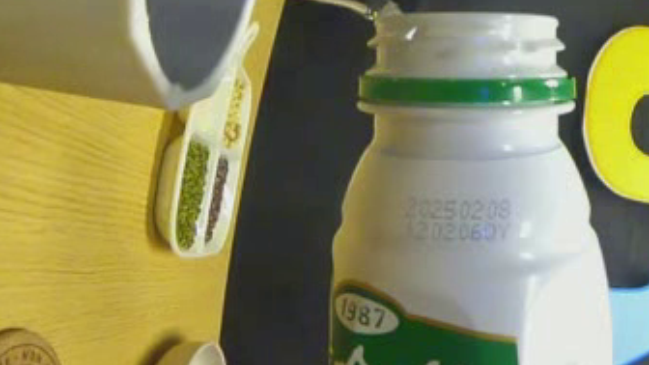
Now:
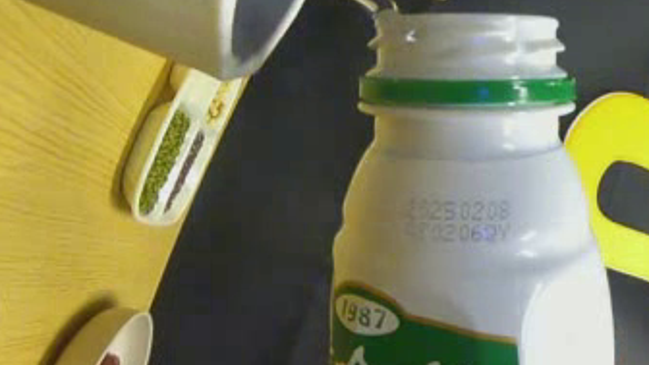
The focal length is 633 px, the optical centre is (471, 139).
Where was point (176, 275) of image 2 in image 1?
[237, 301]
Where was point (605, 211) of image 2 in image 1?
[641, 147]
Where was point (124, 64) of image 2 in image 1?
[124, 112]
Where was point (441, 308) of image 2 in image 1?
moved
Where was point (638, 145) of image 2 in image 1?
out of view
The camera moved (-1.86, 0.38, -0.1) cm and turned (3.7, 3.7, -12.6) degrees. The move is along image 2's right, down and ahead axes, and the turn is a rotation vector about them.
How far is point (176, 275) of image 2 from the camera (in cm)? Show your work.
Match in image 1: (237, 301)
Lens distortion: too large to triangulate
Depth by eye ~ 73.6 cm
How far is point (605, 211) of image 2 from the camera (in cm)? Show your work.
Match in image 1: (641, 147)
Lens distortion: too large to triangulate
Depth by eye ~ 95.2 cm
